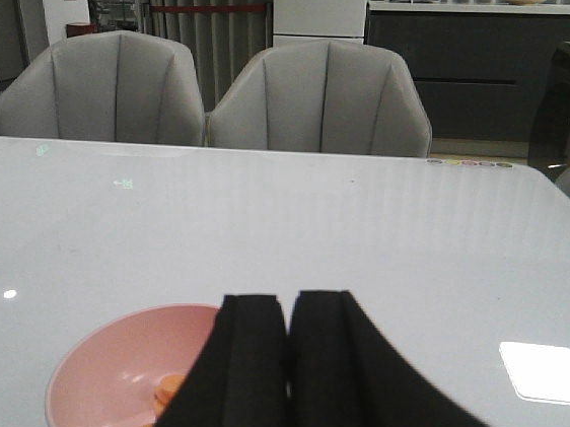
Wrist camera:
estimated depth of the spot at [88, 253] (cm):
57
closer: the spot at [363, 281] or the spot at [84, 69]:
spot at [363, 281]
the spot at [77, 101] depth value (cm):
116
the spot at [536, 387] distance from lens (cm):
39
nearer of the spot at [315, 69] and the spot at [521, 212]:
spot at [521, 212]
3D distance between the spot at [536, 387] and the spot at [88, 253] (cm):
46
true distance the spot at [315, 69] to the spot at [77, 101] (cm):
56
